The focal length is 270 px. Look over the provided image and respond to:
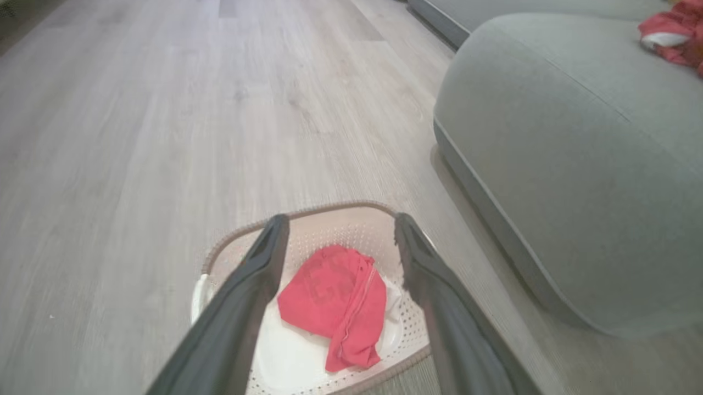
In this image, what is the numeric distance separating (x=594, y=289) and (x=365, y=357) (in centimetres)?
32.6

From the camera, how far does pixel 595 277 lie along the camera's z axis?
338 millimetres

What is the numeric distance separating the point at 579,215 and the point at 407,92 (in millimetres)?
714

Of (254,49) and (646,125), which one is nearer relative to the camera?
(646,125)

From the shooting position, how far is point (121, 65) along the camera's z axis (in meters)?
0.901

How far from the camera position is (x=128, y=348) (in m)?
0.401

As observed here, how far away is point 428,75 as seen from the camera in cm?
104.6

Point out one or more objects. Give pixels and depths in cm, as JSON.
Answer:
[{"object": "grey-green seat", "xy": [550, 109], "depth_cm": 37.5}, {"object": "cream basket", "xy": [308, 216], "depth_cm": 40.9}]

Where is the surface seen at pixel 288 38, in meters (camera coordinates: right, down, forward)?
(-0.262, -0.649, 1.146)

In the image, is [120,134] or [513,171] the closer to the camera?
[513,171]

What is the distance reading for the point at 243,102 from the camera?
82.3cm

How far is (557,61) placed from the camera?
383 mm

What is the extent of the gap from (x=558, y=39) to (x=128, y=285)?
0.829 metres

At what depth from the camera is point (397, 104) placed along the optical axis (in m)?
0.894

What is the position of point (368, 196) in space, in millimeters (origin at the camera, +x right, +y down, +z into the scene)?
(45, 15, 631)

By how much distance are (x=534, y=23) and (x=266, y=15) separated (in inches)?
48.84

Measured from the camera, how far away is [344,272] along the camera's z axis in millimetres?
438

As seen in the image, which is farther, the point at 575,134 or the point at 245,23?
the point at 245,23
